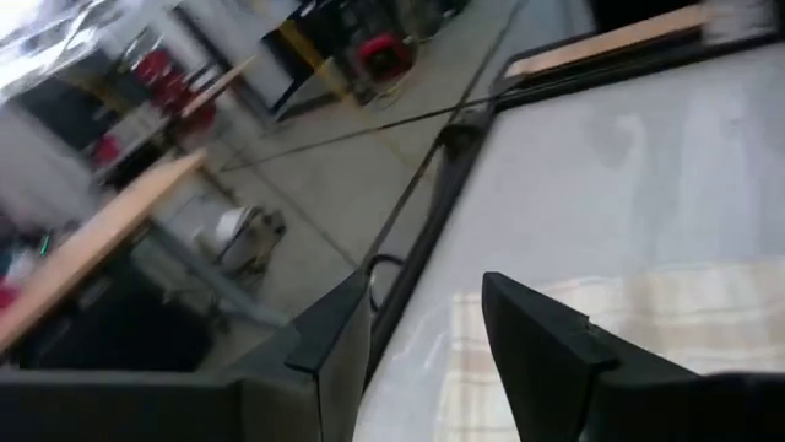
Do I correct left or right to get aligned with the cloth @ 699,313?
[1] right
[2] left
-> 1
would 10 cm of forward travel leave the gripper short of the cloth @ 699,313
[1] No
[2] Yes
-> 2
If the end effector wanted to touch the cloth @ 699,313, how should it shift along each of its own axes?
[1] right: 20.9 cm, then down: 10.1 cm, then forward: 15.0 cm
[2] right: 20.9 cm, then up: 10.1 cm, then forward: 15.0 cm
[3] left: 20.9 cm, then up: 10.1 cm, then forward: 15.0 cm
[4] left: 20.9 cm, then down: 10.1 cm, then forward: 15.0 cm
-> 1
